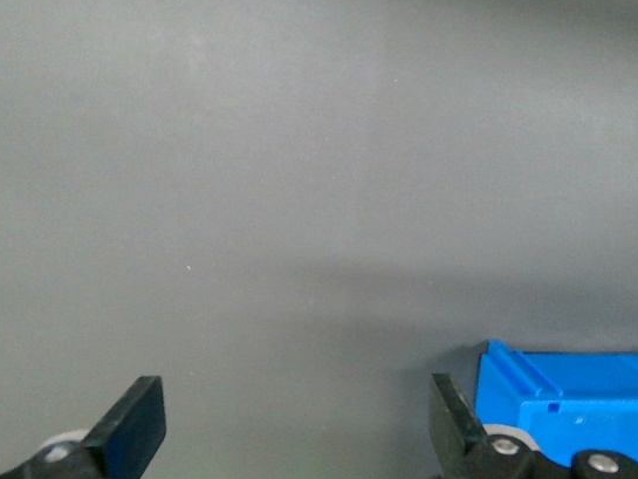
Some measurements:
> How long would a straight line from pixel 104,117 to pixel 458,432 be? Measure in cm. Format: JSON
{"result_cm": 53.6}
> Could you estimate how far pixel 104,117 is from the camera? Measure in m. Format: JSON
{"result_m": 0.528}
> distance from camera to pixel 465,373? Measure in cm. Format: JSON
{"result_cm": 61.9}
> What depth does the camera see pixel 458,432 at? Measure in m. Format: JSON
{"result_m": 0.116}
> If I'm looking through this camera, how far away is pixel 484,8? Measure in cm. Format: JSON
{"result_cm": 51.7}
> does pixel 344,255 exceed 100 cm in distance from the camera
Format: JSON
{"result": false}
